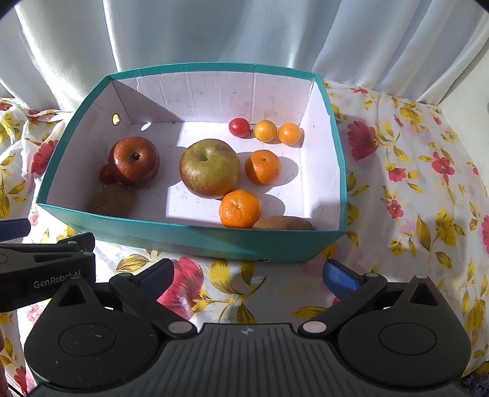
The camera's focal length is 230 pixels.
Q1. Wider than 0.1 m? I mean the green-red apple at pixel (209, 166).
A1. No

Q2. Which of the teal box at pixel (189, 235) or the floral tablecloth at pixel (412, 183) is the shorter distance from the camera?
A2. It's the teal box.

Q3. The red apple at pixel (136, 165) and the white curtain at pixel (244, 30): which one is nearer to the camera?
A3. The red apple is nearer the lens.

